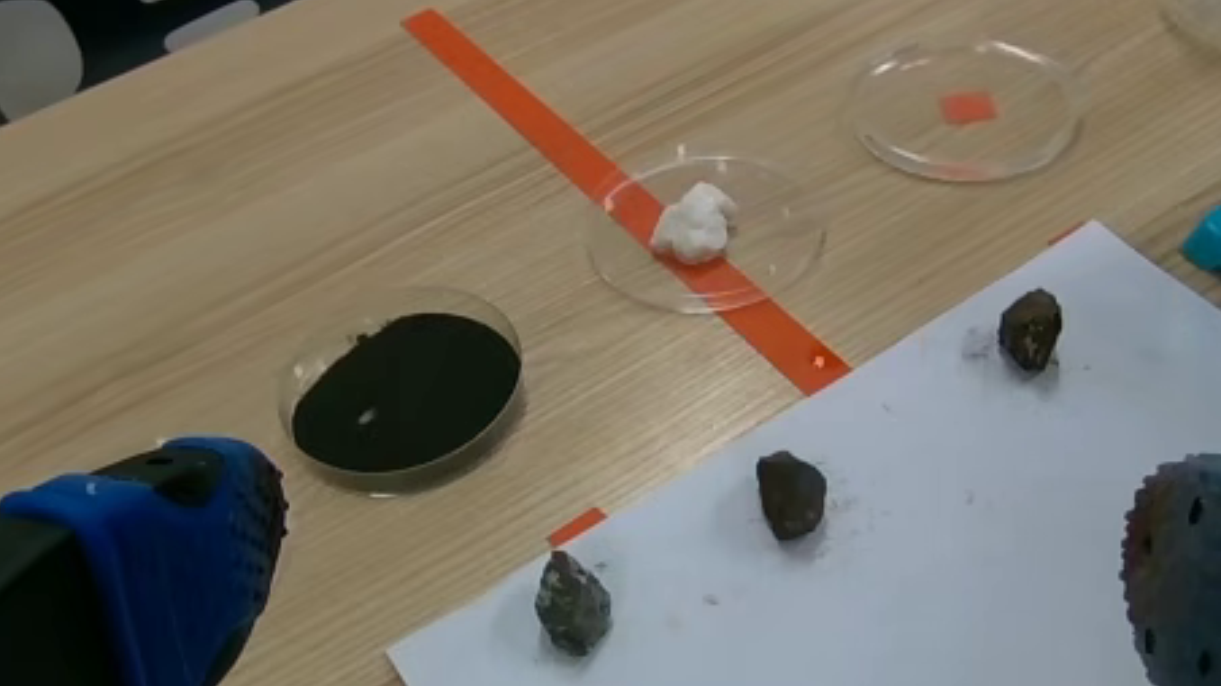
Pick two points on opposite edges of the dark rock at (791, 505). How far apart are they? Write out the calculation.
Physical size ≈ 2.5 cm
Edge pixels: (791, 455), (791, 538)
Apparent size = 538 - 455 = 83 px
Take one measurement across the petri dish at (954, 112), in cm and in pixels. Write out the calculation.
Physical size ≈ 9.4 cm
Edge pixels: (849, 110), (1081, 110)
Apparent size = 1081 - 849 = 232 px
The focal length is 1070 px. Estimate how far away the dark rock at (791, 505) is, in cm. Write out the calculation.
Distance = focal length * physical size / apparent size = 1070 * 2.5 / 83 = 32.2 cm
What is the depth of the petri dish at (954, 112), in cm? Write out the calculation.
Distance = focal length * physical size / apparent size = 1070 * 9.4 / 232 = 43.4 cm
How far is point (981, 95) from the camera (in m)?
0.448
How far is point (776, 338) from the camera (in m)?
0.379
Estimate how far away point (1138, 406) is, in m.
0.341
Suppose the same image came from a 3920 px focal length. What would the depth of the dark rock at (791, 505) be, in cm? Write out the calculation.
Distance = focal length * physical size / apparent size = 3920 * 2.5 / 83 = 118.1 cm
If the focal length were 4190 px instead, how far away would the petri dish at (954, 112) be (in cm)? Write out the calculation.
Distance = focal length * physical size / apparent size = 4190 * 9.4 / 232 = 169.8 cm
